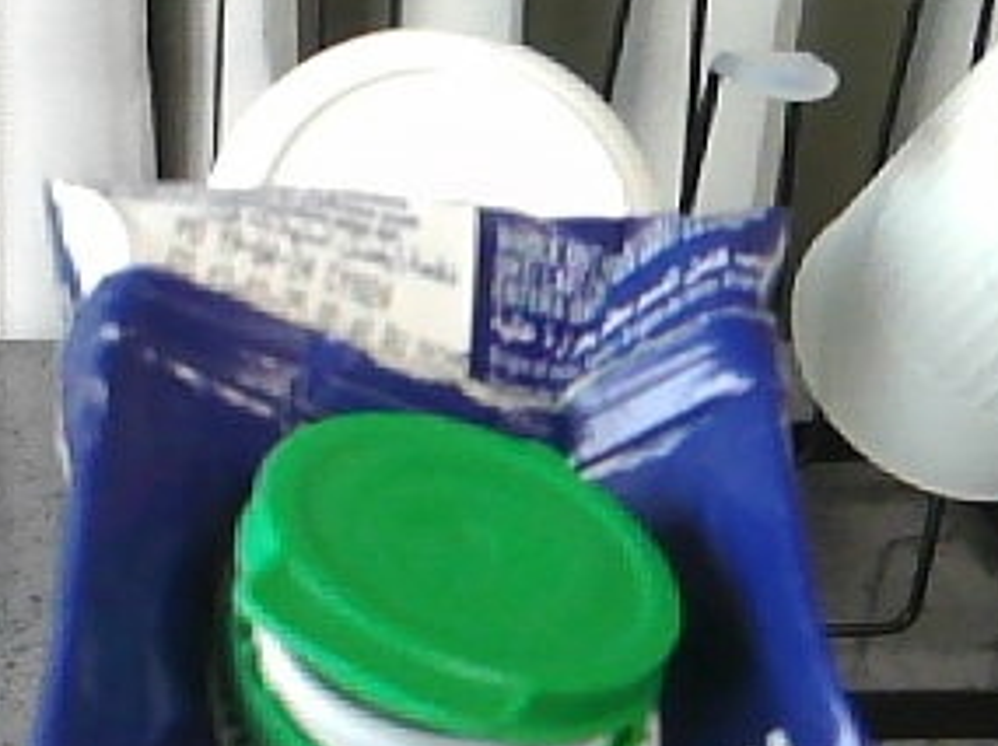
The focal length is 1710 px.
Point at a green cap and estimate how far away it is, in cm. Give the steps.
Pixel: (449, 586)
Edges: (246, 508), (671, 649)
Size in pixels = sqrt((671 - 246)^2 + (649 - 508)^2) = 448 px
Physical size ≈ 2.9 cm
Distance = focal length * physical size / size in pixels = 1710 * 2.9 / 448 = 11.1 cm
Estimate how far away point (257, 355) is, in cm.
13.1
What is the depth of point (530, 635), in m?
0.108
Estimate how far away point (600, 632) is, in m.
0.111
